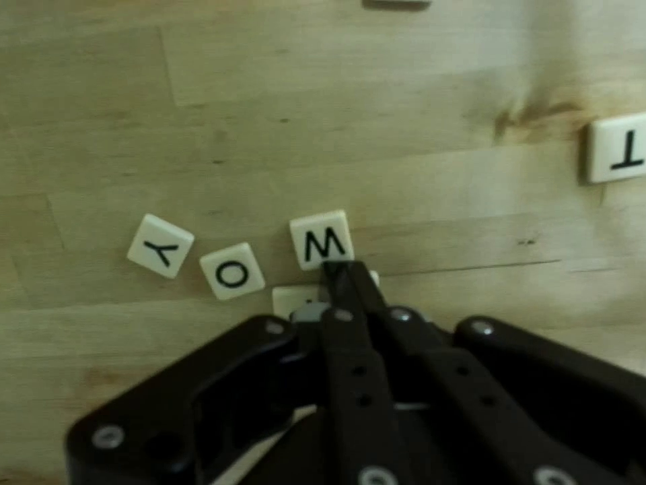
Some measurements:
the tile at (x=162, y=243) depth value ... 6.7 in.
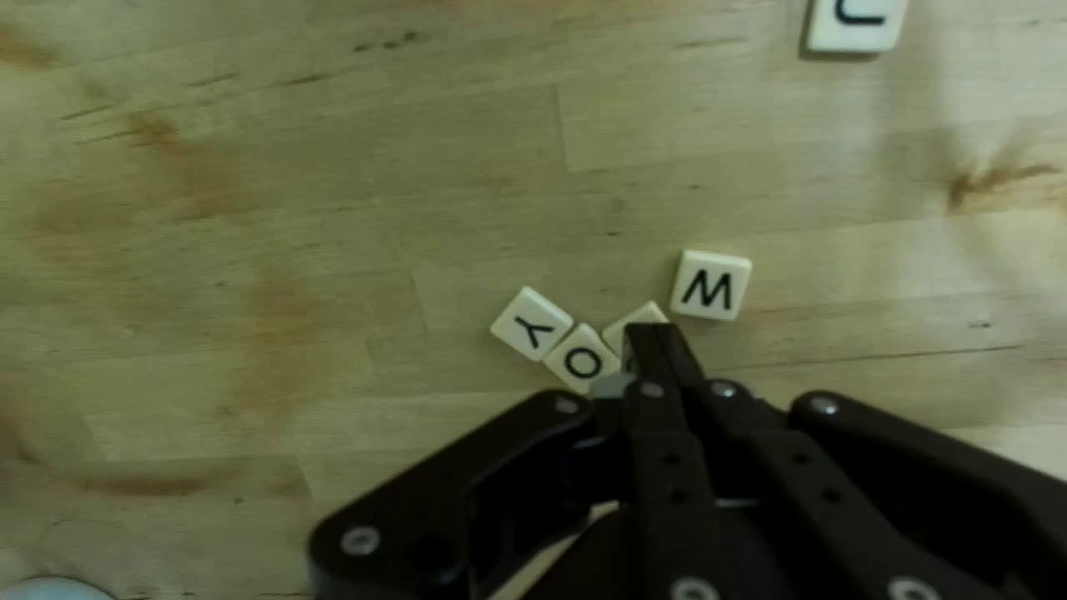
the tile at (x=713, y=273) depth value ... 6.7 in.
